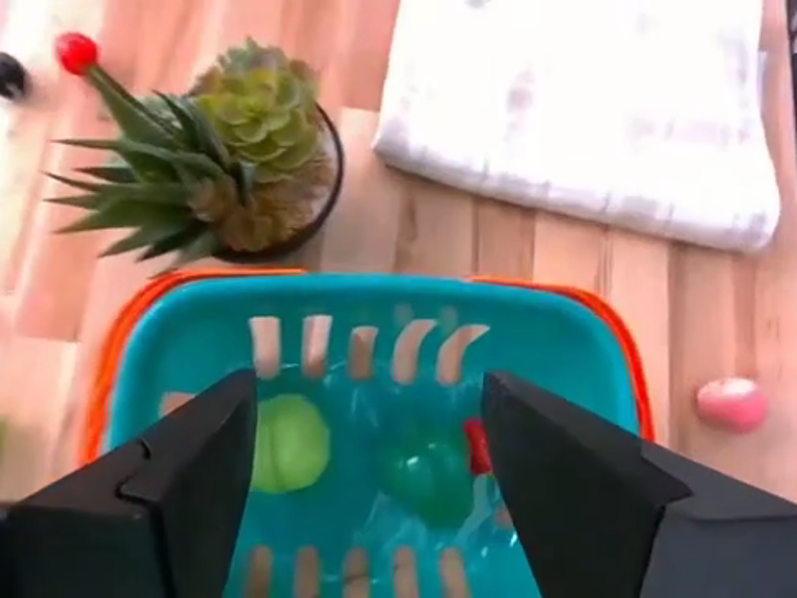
Which side edge of the image is the cherry near column 73, row 47 not close to, right or left?
right
If the cherry near column 73, row 47 were knocked straight sideways toward the farther of the photo's left and right edges, which edge would it head for, right or left?
right
